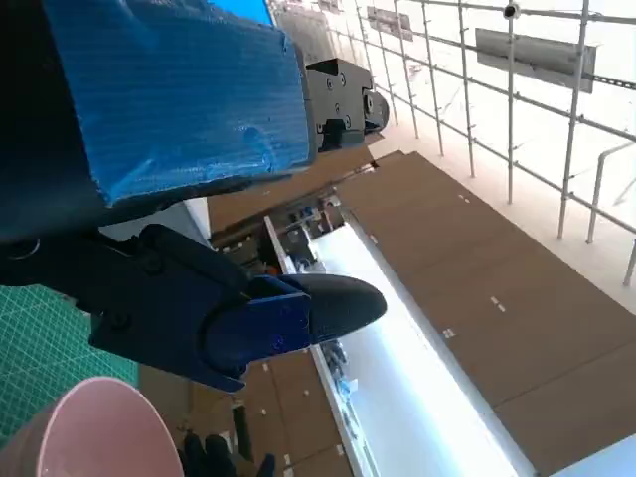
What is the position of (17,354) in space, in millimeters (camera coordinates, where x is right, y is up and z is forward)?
(-307, -116, 396)

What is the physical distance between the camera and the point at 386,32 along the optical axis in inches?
161.67

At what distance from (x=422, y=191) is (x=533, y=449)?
1.928 meters

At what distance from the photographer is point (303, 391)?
7.063ft

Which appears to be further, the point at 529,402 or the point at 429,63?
the point at 429,63

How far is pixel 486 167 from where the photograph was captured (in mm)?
3501

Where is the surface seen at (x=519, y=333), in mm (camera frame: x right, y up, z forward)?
(1031, -471, 1970)

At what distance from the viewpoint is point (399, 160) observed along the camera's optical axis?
345.6cm

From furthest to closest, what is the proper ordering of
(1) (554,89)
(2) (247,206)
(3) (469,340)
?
(2) (247,206)
(1) (554,89)
(3) (469,340)

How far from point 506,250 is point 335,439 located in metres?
1.489

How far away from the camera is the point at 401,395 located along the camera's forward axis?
2236 millimetres

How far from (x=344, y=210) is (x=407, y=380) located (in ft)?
4.847

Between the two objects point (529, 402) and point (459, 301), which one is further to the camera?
point (459, 301)

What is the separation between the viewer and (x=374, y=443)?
2.089m

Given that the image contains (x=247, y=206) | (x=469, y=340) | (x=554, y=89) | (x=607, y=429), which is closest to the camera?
(x=607, y=429)

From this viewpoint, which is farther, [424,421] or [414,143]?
[414,143]

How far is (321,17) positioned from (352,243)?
2999 millimetres

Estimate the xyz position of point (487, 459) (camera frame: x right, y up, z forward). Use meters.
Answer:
(0.829, -1.062, 1.874)

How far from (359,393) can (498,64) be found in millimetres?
2543

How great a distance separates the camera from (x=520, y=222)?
2997 mm

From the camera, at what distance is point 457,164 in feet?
12.332

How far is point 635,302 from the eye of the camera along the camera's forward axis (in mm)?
2253

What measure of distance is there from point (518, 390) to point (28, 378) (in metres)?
1.921
